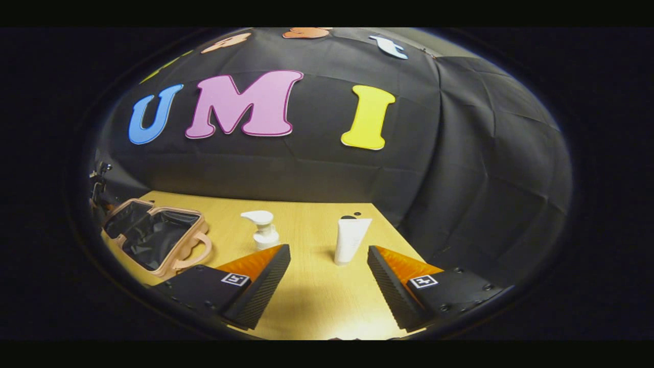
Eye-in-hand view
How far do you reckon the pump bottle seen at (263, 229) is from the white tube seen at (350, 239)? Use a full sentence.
As the crow flies, the pump bottle seen at (263, 229) to the white tube seen at (350, 239) is 16.3 cm.
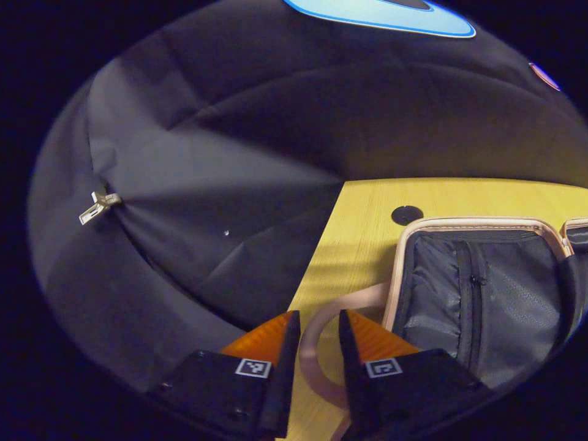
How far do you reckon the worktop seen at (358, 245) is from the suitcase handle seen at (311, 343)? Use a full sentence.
As the crow flies, the worktop seen at (358, 245) to the suitcase handle seen at (311, 343) is 18.3 cm.
